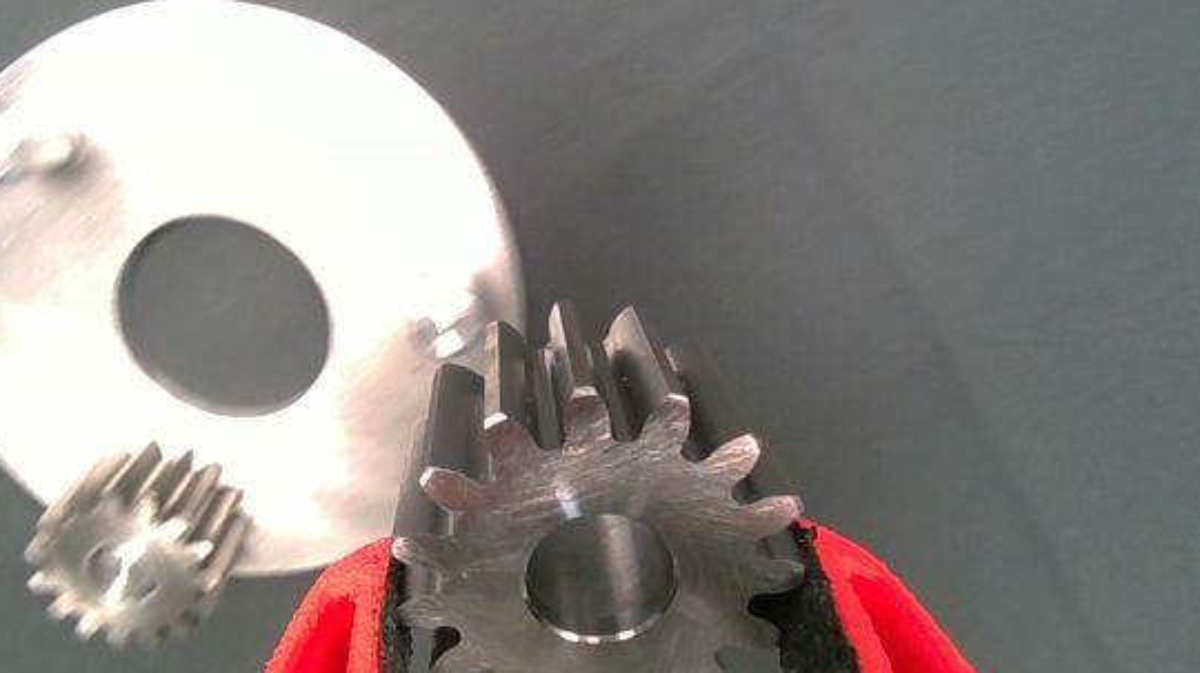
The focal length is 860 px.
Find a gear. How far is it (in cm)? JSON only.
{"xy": [581, 538], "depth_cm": 9.3}
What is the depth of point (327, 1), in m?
0.18
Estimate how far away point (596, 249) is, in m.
0.20
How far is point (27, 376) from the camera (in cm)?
20.3
